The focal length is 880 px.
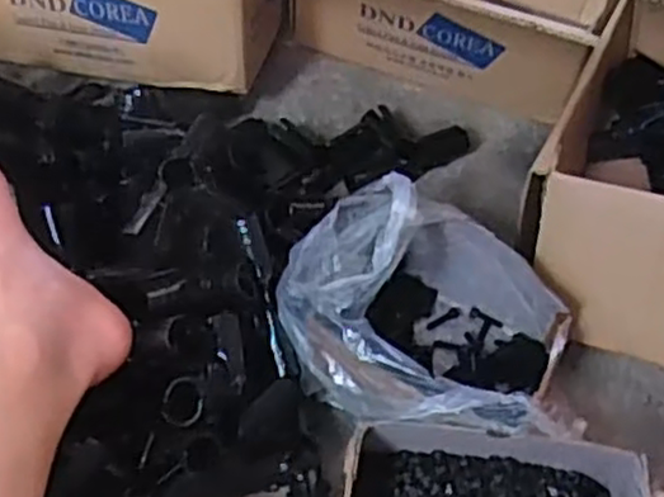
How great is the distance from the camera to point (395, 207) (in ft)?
2.33

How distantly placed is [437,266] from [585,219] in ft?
0.47

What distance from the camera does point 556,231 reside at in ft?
2.43

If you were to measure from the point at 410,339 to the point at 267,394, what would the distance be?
17.3cm

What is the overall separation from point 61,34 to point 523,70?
1.617ft

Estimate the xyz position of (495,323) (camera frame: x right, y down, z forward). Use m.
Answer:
(0.148, 0.068, 0.793)

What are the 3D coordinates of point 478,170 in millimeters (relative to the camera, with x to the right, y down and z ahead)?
(151, -81, 910)

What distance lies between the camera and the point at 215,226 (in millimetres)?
713

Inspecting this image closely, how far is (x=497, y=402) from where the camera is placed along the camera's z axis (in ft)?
2.08

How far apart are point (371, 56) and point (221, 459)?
1.670 ft

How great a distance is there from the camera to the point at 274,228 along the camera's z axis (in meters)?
0.72

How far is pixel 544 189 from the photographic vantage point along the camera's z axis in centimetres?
74.5

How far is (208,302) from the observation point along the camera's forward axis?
68.1 centimetres

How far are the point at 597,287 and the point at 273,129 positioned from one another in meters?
0.36

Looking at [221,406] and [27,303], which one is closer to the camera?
[27,303]

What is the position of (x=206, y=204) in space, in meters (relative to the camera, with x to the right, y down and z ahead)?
(-0.102, -0.036, 0.713)

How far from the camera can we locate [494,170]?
35.93 inches

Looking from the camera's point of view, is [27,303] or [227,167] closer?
[27,303]

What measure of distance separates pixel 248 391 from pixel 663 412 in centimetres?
36.3

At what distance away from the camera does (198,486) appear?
2.106ft

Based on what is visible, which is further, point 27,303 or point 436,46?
point 436,46

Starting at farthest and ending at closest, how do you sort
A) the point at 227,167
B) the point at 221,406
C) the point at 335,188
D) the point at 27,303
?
the point at 335,188, the point at 227,167, the point at 221,406, the point at 27,303

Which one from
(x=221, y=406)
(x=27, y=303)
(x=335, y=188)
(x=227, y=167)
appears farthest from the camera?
(x=335, y=188)
